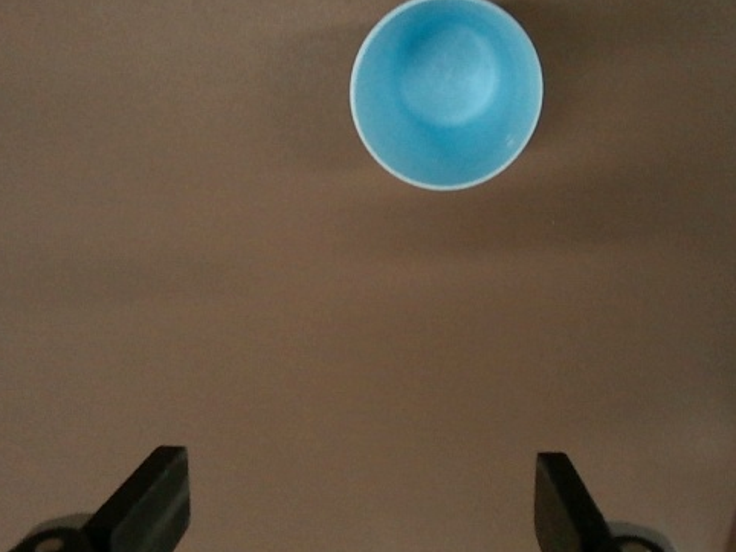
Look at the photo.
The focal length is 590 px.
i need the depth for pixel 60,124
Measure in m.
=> 0.347 m.
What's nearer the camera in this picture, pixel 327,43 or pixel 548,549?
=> Pixel 548,549.
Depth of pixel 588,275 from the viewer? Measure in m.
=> 0.340 m.
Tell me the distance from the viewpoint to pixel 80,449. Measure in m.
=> 0.446 m.
